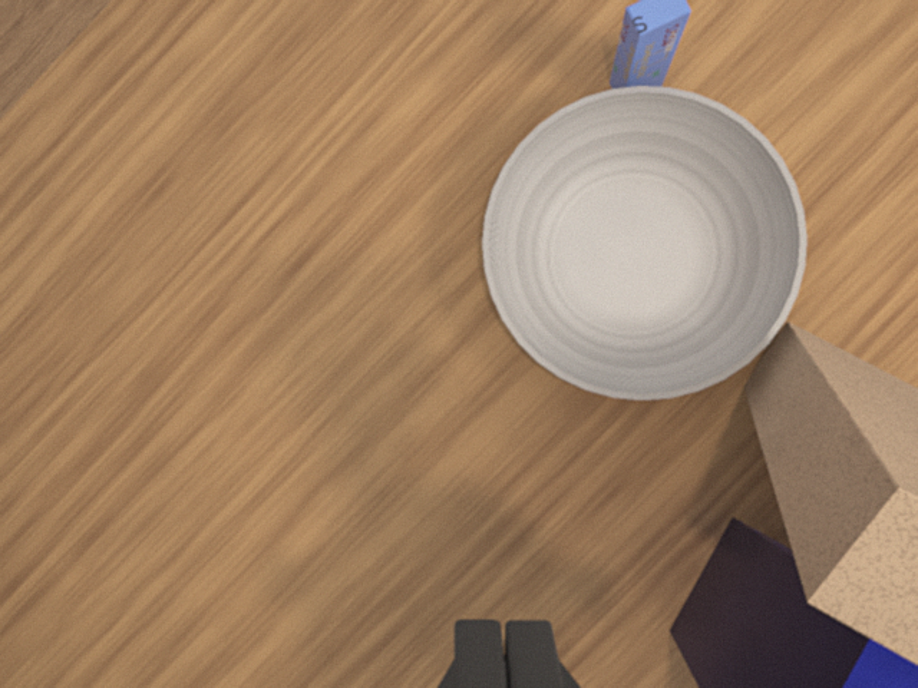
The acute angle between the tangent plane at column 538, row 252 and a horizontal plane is 35°.
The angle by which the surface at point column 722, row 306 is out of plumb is 51°.
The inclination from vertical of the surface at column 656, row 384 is 28°.
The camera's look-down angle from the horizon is 83°.
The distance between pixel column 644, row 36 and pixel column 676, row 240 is 10.2 centimeters.
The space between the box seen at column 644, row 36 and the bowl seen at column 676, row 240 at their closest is 0.5 centimeters.
